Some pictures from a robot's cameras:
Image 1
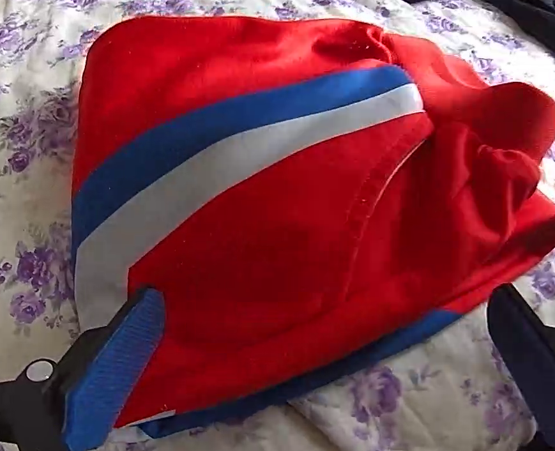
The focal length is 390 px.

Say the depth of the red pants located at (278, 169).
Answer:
Around 135 millimeters
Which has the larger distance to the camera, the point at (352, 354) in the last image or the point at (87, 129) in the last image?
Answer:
The point at (87, 129) in the last image
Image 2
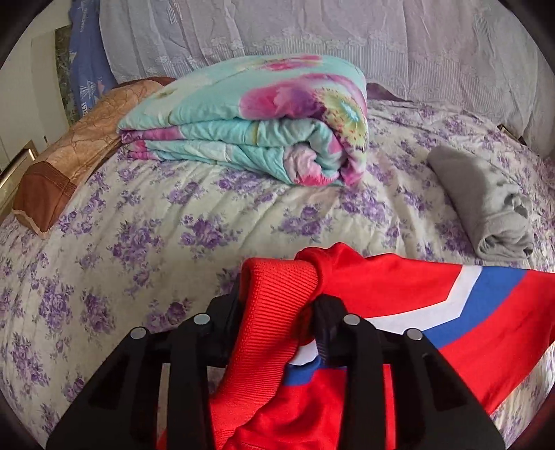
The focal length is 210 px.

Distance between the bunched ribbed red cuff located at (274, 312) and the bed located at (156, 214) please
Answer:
Around 212 millimeters
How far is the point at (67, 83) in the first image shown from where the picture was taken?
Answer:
Around 218 millimeters
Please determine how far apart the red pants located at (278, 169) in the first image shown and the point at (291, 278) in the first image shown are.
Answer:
Around 39 millimeters
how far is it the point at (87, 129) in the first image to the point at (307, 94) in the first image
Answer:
Around 95 millimeters
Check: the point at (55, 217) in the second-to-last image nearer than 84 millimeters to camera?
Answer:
No
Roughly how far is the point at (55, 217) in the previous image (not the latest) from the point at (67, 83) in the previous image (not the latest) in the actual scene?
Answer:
Around 108 millimeters
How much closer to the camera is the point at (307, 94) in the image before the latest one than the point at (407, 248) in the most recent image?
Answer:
53 millimeters
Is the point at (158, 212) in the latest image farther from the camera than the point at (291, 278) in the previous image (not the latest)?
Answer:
Yes
